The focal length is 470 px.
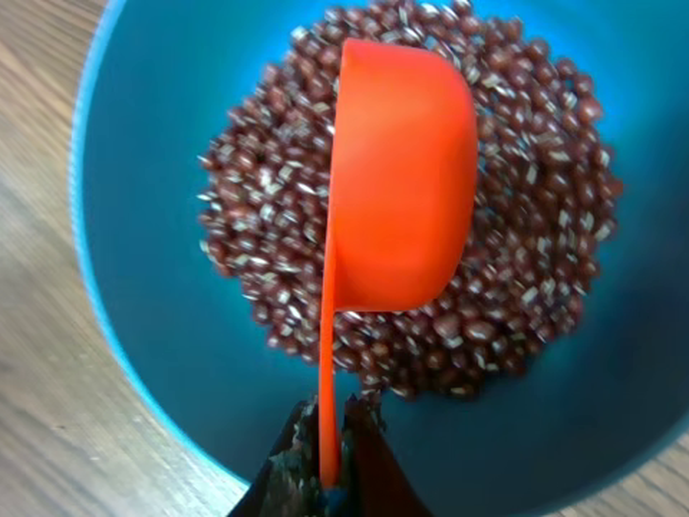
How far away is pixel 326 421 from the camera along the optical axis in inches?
2.94

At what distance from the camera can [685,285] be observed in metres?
0.10

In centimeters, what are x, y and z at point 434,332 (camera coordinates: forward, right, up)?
(14.7, 2.8, -2.3)

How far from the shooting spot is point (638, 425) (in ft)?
0.30

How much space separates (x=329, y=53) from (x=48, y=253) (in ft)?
0.71

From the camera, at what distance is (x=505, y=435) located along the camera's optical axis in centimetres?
12.0

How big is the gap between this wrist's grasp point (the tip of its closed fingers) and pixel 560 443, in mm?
52

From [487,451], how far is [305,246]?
0.266 ft

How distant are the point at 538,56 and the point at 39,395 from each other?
318 millimetres

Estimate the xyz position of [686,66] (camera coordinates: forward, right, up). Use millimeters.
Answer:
(108, 80, 45)

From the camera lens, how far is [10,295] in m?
0.29

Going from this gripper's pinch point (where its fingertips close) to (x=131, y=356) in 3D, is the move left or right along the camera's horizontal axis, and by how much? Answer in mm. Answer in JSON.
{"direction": "left", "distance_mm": 58}

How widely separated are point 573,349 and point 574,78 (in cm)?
8.0

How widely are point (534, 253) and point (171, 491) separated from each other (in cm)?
22.7

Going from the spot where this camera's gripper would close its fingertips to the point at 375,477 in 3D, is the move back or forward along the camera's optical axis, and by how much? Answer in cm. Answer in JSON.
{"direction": "back", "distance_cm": 3.2}

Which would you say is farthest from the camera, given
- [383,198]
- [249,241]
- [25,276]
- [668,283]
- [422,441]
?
[25,276]

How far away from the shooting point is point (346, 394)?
152 mm

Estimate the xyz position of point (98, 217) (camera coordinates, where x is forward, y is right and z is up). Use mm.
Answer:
(135, -72, 12)

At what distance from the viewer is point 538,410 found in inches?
4.79

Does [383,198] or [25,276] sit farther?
[25,276]

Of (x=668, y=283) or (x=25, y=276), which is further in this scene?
(x=25, y=276)

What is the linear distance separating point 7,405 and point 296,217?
0.26m

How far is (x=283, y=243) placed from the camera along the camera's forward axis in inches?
6.18

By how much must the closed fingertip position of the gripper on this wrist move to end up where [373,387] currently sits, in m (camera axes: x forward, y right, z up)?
(0.057, 0.010, -0.007)

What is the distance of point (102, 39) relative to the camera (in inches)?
5.06

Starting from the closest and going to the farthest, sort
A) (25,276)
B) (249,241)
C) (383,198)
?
(383,198) → (249,241) → (25,276)

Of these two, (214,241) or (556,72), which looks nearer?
(556,72)
